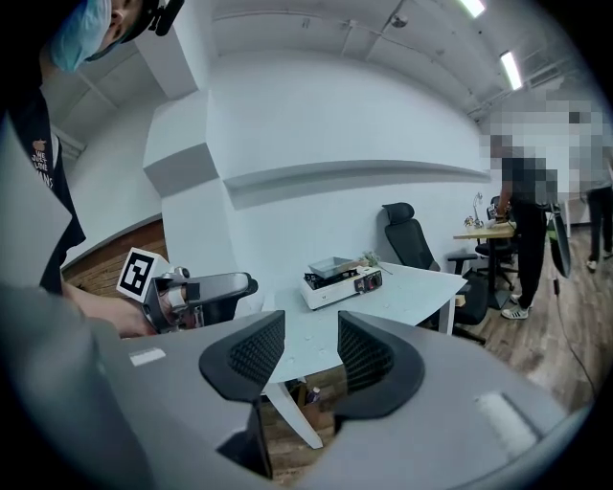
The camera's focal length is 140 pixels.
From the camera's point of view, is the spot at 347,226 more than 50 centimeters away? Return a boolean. True
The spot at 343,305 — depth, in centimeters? 50.8 centimeters.
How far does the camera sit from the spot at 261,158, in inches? 29.4 inches.
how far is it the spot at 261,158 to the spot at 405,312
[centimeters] 98.0 centimeters.
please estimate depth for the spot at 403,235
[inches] 36.7 inches.
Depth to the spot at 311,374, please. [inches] 9.8 inches.
